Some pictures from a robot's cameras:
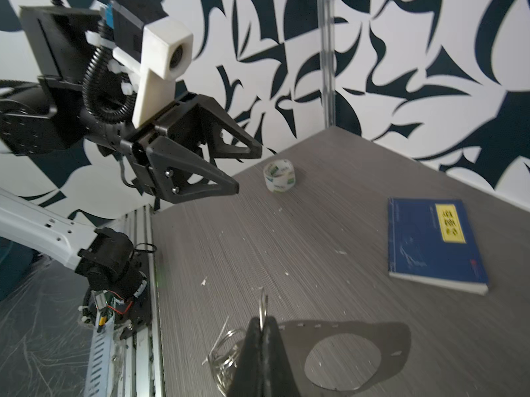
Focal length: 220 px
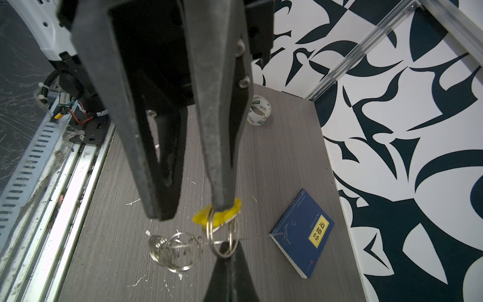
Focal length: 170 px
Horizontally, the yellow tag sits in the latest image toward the right.
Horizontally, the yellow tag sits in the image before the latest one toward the right.
